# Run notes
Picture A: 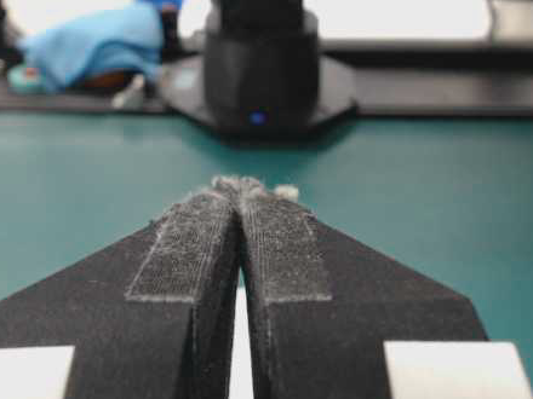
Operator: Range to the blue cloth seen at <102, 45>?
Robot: approx. 83.9 cm
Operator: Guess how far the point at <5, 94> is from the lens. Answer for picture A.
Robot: approx. 85.0 cm
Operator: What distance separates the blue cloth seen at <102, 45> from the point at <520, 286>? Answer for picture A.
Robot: approx. 49.7 cm
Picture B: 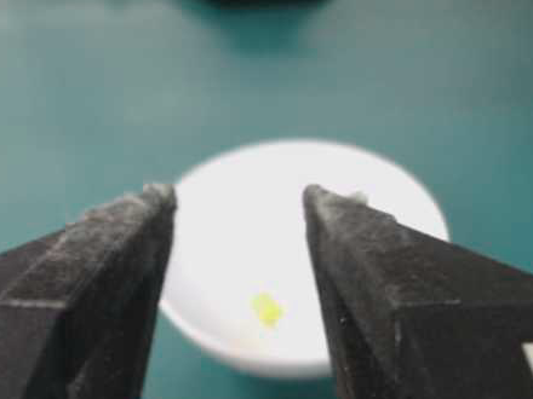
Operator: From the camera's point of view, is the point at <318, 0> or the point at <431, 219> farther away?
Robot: the point at <318, 0>
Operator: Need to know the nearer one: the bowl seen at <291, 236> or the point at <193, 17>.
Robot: the bowl seen at <291, 236>
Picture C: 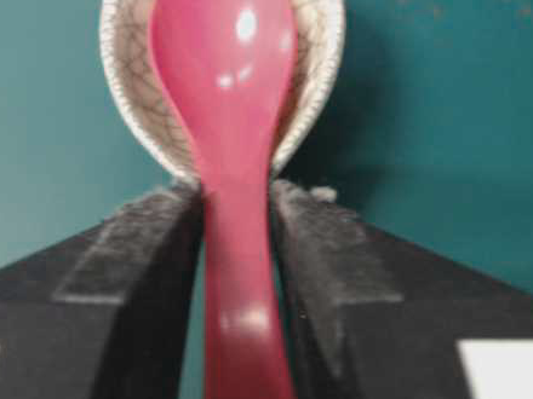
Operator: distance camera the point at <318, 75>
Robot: approx. 19.1 cm
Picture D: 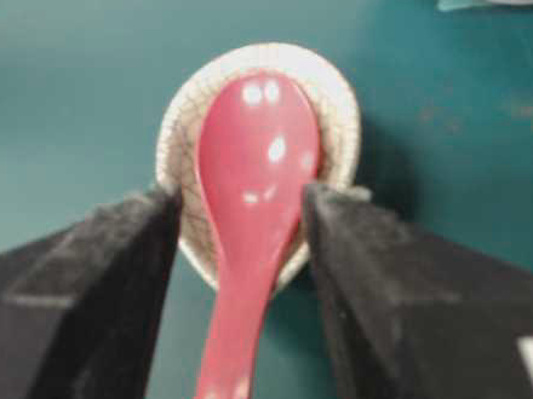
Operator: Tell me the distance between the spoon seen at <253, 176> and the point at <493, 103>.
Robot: approx. 8.5 cm
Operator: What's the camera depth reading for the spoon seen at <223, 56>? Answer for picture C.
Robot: approx. 19.6 cm
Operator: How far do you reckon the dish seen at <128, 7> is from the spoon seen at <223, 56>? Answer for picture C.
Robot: approx. 3.0 cm
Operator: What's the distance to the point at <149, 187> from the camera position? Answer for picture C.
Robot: approx. 20.4 cm
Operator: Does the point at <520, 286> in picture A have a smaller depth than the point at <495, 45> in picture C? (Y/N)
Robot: N
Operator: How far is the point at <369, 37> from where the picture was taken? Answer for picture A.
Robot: approx. 99.9 cm
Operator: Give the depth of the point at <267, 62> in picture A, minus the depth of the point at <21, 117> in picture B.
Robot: 14.9 cm
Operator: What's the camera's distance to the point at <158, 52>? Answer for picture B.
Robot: approx. 66.5 cm
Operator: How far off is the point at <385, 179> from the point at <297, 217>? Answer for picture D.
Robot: approx. 4.2 cm
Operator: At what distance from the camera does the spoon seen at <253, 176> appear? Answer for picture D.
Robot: approx. 23.2 cm
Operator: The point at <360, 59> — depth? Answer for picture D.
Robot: approx. 27.8 cm
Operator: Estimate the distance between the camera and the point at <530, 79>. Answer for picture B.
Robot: approx. 60.6 cm
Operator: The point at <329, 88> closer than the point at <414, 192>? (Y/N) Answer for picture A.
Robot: N
